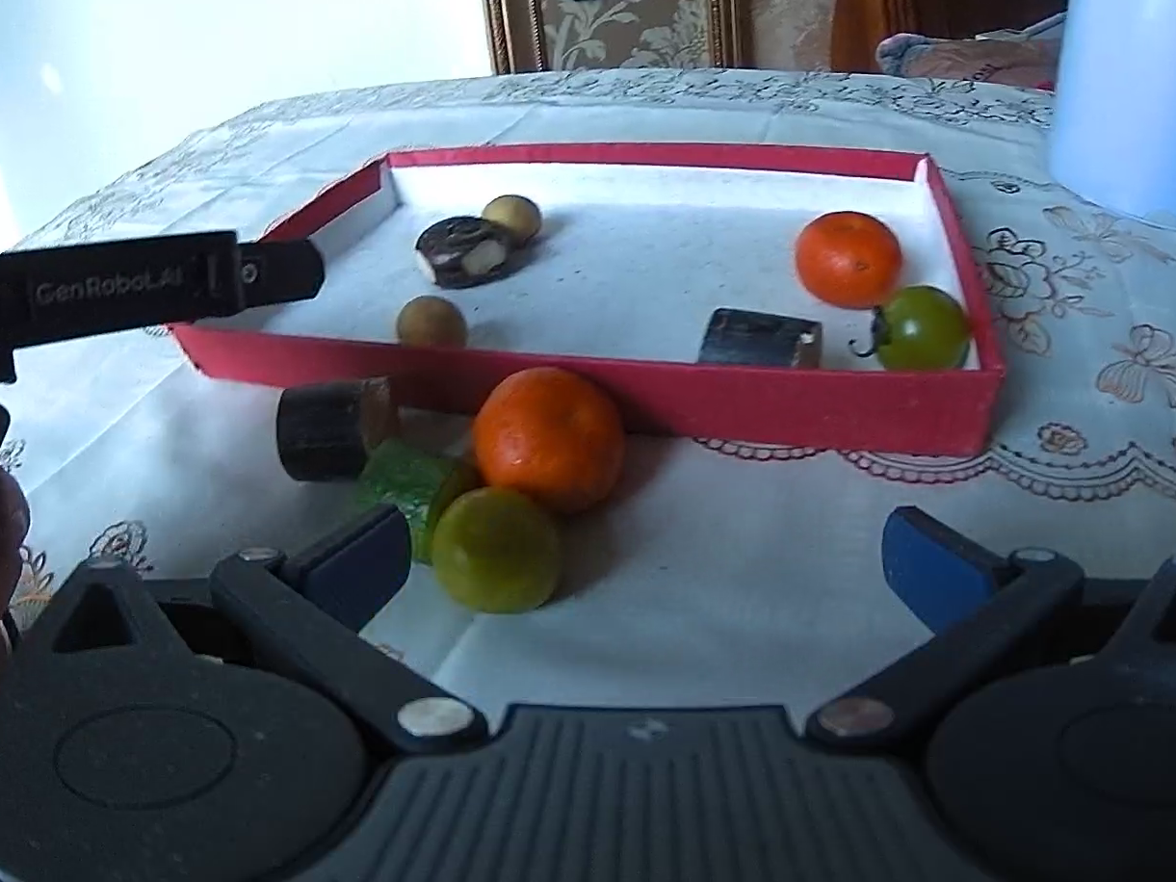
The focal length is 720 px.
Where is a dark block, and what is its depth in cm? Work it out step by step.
Position in the image: (761, 336)
Edge pixels: (703, 336), (821, 340)
Apparent size = √((821 - 703)² + (340 - 336)²) = 118 px
Actual size ≈ 3.7 cm
Depth = focal length · actual size / apparent size = 720 · 3.7 / 118 = 22.6 cm
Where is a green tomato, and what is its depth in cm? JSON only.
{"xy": [924, 328], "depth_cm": 22.7}
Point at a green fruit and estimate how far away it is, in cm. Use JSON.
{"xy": [494, 551], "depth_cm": 16.6}
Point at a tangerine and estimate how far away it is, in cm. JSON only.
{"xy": [847, 257], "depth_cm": 27.1}
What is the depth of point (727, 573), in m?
0.184
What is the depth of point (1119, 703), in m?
0.050
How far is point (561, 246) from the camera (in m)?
0.357
